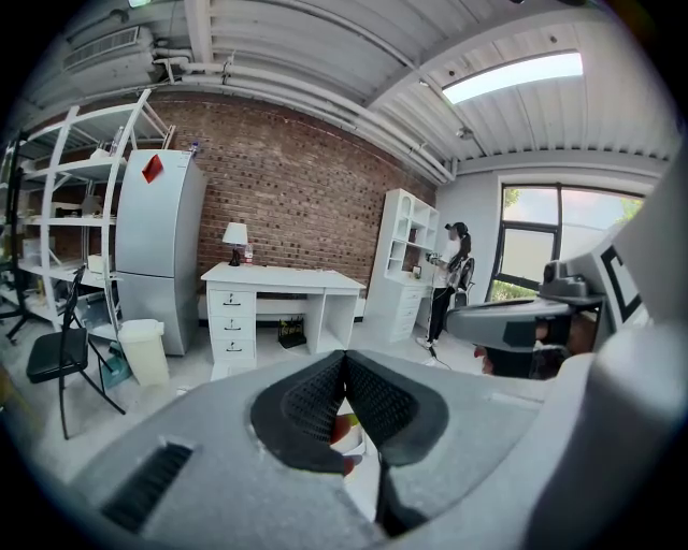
what is distance of the surface at (x=384, y=251) to the camera
Report lengths in feet.
7ft

what is distance of the surface at (x=276, y=320) to the camera
Report lengths in feet.
6ft

what is distance of the surface at (x=313, y=297) to the camera
Report lengths in feet.
5ft

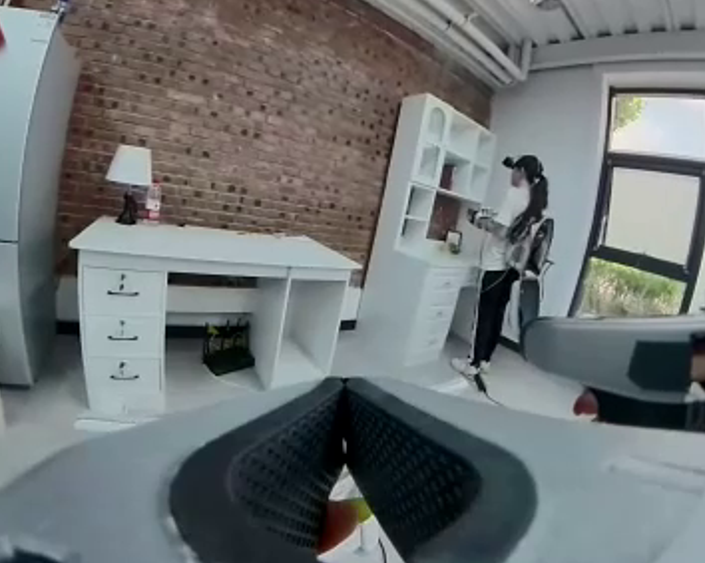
what is distance of the surface at (x=64, y=215) to the camera
Report lengths in feet.
4ft

what is distance of the surface at (x=162, y=48) to the camera
Report lengths in feet.
4ft

what is distance of the surface at (x=198, y=293) to the camera
Report lengths in feet.
5ft

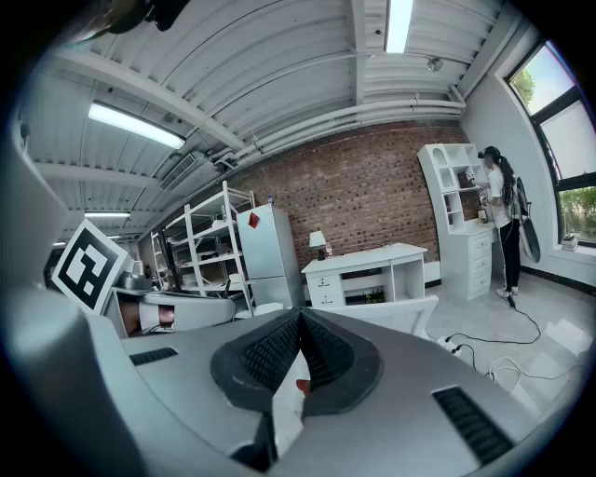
what is distance of the surface at (x=416, y=136) to the camera
Report lengths in feet.
5ft

what is distance of the surface at (x=177, y=173) to the camera
Report lengths in feet.
6ft

what is distance of the surface at (x=172, y=254) to the camera
Report lengths in feet.
7ft

